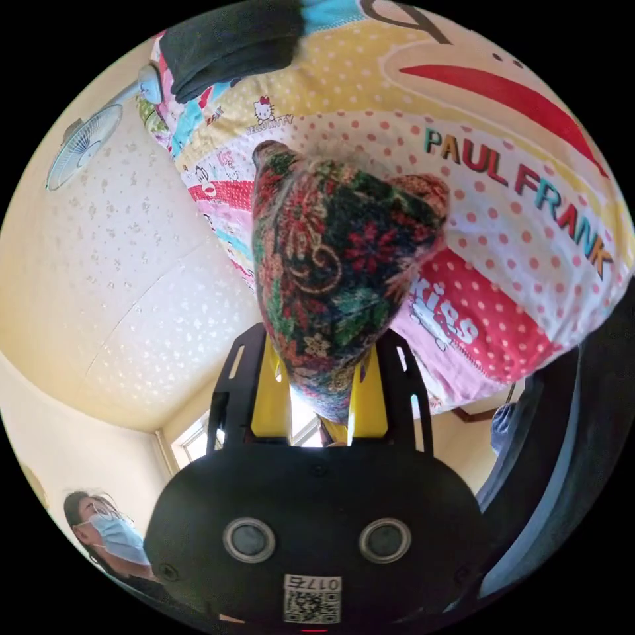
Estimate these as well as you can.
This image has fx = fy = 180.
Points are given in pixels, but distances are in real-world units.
direct distance the point at (228,277)–the point at (200,266): 0.25m
the point at (214,291) distance from viewpoint: 1.33m
depth reading for the point at (194,218): 0.90m
closest to lens, the point at (200,266) or the point at (180,463): the point at (200,266)
far object the point at (266,471) vs the point at (228,277): the point at (228,277)
